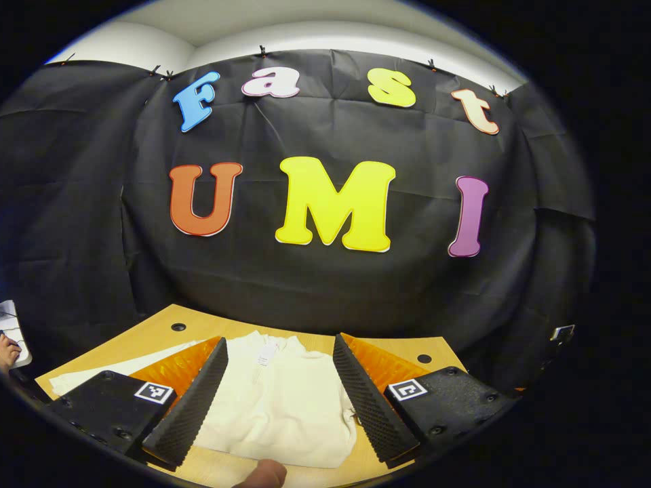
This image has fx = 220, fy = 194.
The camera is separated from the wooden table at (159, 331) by 514 millimeters.
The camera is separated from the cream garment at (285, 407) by 347 millimeters.
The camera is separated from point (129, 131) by 537 millimeters.
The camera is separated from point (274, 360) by 521 millimeters.
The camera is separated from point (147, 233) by 664 millimeters.
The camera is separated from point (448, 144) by 577 millimeters.
